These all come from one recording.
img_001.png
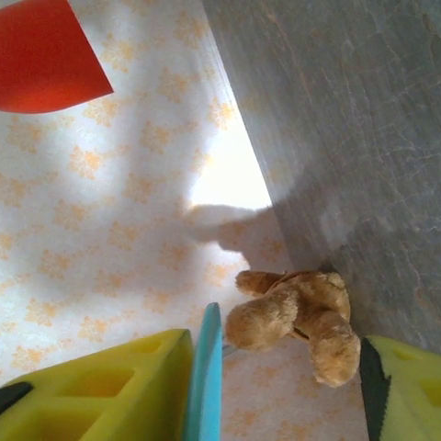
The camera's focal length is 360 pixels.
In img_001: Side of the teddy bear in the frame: right.
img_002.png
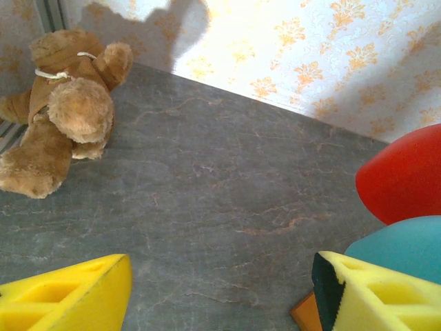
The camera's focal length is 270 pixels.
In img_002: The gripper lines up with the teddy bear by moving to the left.
